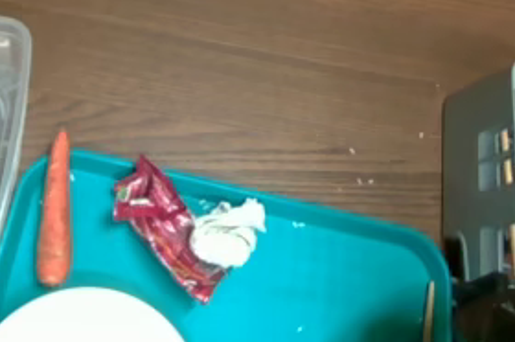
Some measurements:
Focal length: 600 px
1. Which direction, left or right, should a viewer glance to move from the red wrapper located at [151, 205] over to the carrot located at [54, 250] in this picture?
A: right
B: left
B
2. Drawing a vertical line through the white tissue located at [228, 227], how many of the carrot located at [54, 250] and the white tissue located at [228, 227] lie strictly to its right in the picture: none or one?
A: one
B: none
B
3. Does the red wrapper located at [151, 205] appear somewhere other than left of the photo's centre?
A: yes
B: no
B
